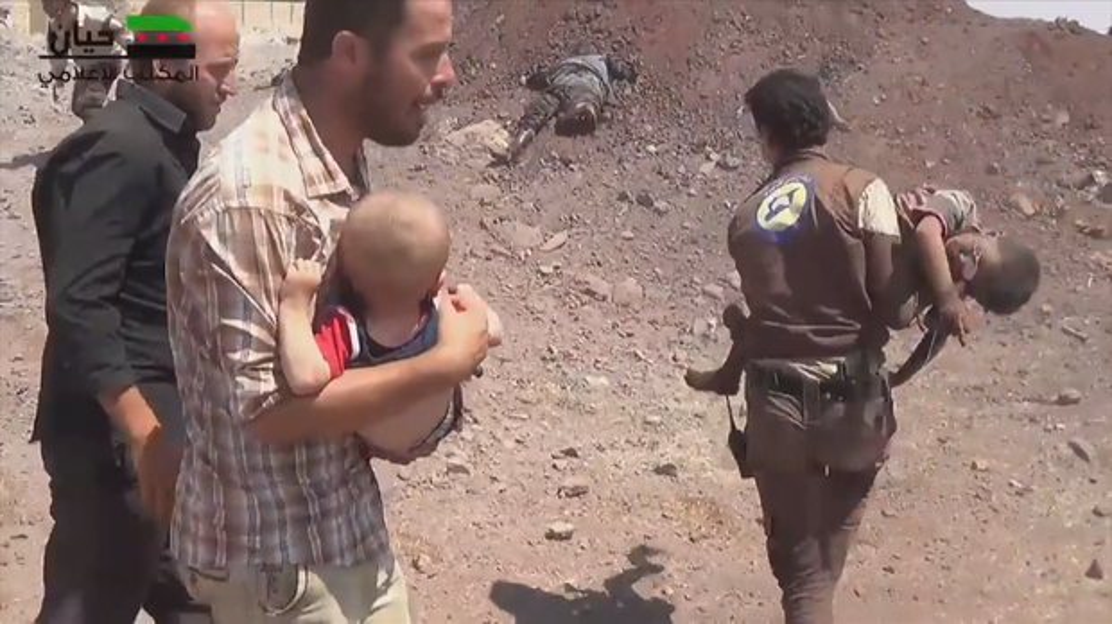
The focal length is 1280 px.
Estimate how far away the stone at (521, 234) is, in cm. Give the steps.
Opposite edges: (491, 230), (542, 243)
Real size ≈ 32.9 cm
Apparent size = √((542 - 491)² + (243 - 230)²) = 53 px
Distance from the camera = focal length · real size / apparent size = 1280 · 32.9 / 53 = 794.6 cm
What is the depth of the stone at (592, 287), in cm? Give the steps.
Opposite edges: (576, 279), (611, 294)
Real size ≈ 22.4 cm
Apparent size = √((611 - 576)² + (294 - 279)²) = 38 px
Distance from the camera = focal length · real size / apparent size = 1280 · 22.4 / 38 = 754.5 cm
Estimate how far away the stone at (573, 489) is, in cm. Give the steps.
Opposite edges: (557, 488), (589, 488)
Real size ≈ 13.2 cm
Apparent size = 589 - 557 = 32 px
Distance from the camera = focal length · real size / apparent size = 1280 · 13.2 / 32 = 528.0 cm
